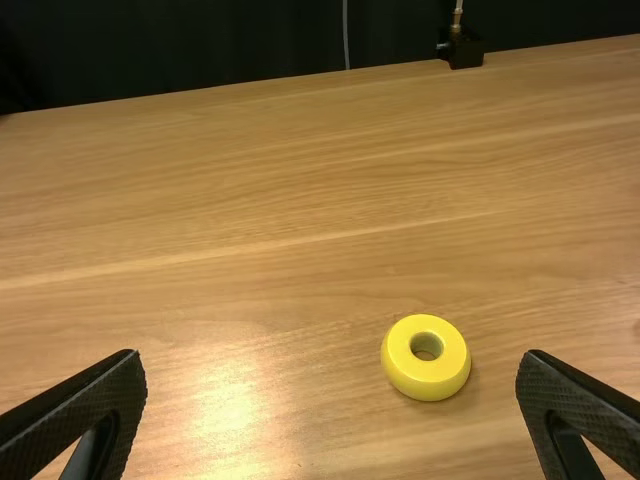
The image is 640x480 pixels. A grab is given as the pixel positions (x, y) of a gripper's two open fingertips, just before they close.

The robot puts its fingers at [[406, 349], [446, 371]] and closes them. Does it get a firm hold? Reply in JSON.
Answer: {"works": false, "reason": "too_narrow"}

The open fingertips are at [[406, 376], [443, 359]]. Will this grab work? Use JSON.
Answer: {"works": false, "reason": "too_narrow"}

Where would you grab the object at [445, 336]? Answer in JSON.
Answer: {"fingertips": [[363, 349], [487, 382]]}

